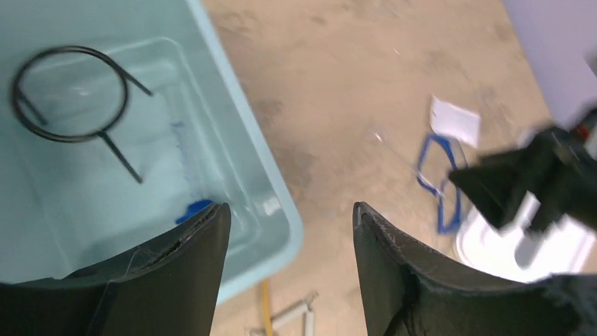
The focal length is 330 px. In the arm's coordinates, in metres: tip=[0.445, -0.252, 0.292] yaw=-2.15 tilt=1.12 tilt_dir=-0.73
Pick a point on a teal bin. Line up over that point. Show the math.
Teal bin: pixel (66, 211)
Going straight down, the gripper lands at: (231, 231)
Gap right in the image ≈ -0.173 m
Gap up in the image ≈ 0.016 m
Image right, in the arm's axes = (cos(yaw), sin(yaw)) = (cos(-2.15), sin(-2.15)) = (-0.547, -0.837)
Image up, in the arm's axes = (-sin(yaw), cos(yaw)) = (0.837, -0.547)
Move = gap right × image right + gap up × image up = -0.173 × (-0.547, -0.837) + 0.016 × (0.837, -0.547) = (0.108, 0.136) m
Target = tip + move = (0.445, -0.252) + (0.108, 0.136) = (0.553, -0.116) m
Length of the move = √(0.108² + 0.136²) = 0.174 m
Lined up before the move (within 0.02 m)? 0.174 ≥ 0.02, so no
